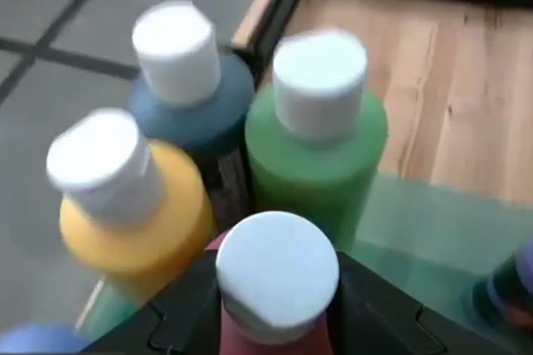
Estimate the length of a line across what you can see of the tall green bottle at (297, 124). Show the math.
Actual span ~ 4.7 cm
Edges: (250, 109), (381, 152)
Apparent span = sqrt((381 - 250)**2 + (152 - 109)**2) = 138 px
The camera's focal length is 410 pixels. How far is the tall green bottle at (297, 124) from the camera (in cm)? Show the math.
Distance from the camera = focal length * actual span / apparent span = 410 * 4.7 / 138 = 14.0 cm
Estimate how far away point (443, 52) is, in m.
0.34
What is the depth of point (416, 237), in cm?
26.6
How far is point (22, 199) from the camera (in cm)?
136.4
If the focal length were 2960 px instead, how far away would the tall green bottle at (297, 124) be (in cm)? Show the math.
Distance from the camera = focal length * actual span / apparent span = 2960 * 4.7 / 138 = 100.8 cm
